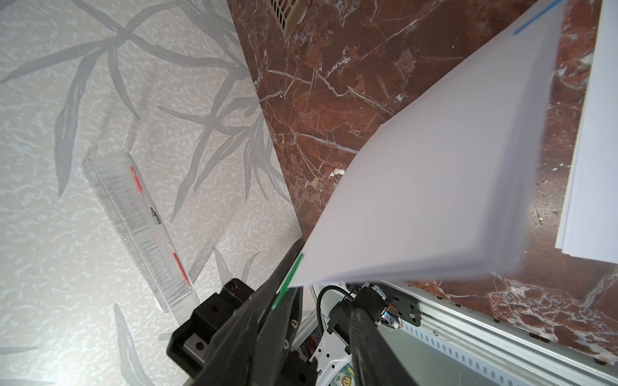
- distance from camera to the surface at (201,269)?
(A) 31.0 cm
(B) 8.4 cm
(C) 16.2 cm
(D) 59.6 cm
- (D)
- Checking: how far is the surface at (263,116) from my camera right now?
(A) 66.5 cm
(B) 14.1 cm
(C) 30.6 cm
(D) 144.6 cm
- (A)
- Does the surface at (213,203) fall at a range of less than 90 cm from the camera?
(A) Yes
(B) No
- (A)
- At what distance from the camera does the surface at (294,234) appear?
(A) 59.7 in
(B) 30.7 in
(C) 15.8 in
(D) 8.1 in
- (B)
